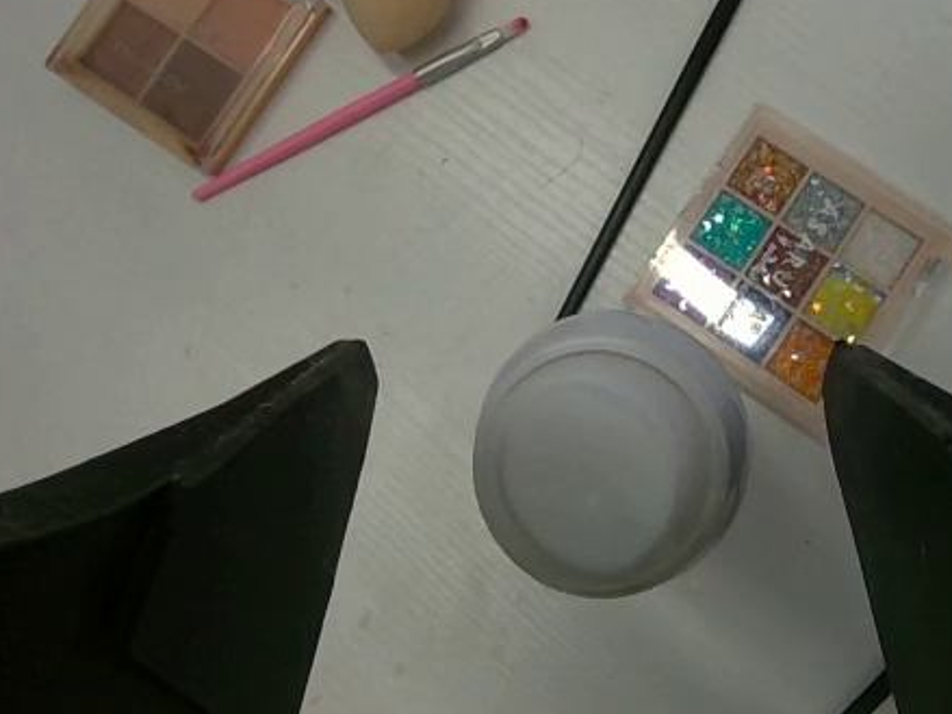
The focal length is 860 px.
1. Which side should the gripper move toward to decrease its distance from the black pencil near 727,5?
Right.
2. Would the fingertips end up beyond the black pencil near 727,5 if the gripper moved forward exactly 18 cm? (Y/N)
Y.
